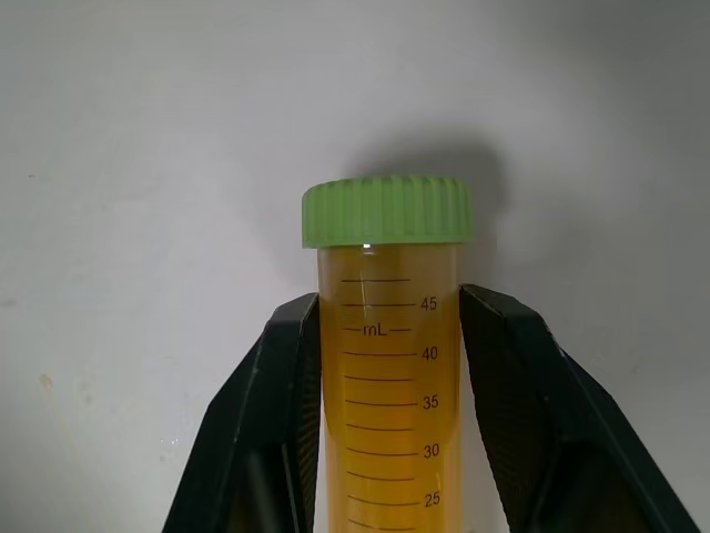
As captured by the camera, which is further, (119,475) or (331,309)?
(119,475)

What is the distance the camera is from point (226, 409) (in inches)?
2.47

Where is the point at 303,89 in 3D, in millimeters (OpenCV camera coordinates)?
(-12, -45, 113)

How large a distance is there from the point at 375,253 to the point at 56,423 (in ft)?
0.38

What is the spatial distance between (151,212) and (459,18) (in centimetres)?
9.5

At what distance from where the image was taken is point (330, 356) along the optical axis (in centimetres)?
9.0

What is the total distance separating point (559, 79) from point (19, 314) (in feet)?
0.53

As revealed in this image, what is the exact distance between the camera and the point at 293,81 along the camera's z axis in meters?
0.11

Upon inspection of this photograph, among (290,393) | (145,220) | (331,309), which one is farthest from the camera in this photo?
(145,220)

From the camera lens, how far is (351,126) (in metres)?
0.11

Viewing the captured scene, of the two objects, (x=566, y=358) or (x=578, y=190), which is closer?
(x=566, y=358)

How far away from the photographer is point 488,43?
105mm

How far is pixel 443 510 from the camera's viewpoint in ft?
0.29

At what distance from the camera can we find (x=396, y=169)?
109 millimetres

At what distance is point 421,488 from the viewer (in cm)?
8.7

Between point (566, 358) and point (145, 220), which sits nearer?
point (566, 358)

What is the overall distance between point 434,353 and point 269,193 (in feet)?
0.20

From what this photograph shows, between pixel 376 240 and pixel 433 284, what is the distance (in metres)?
0.01

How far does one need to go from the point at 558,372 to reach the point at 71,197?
0.13 meters

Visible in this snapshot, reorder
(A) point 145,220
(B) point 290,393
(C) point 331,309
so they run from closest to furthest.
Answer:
(B) point 290,393 → (C) point 331,309 → (A) point 145,220

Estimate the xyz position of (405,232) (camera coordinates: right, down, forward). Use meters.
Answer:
(0.010, -0.005, 0.080)

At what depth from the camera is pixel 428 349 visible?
0.09m

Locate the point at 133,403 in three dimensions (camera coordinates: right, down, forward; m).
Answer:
(-0.062, 0.041, 0.126)
